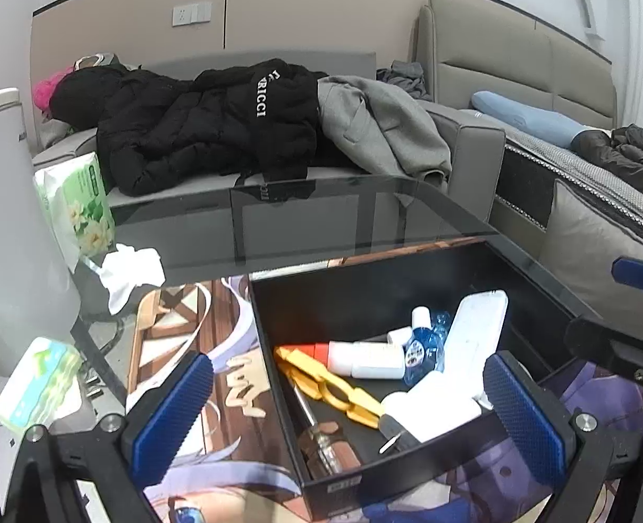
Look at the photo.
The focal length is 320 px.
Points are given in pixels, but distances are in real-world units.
Point 431,95 and point 149,93 sit about 112.5 cm from each other.
Measured from the camera, point 520,440 is 7.0 cm away.
The camera is separated from point 149,93 by 81.8 cm.
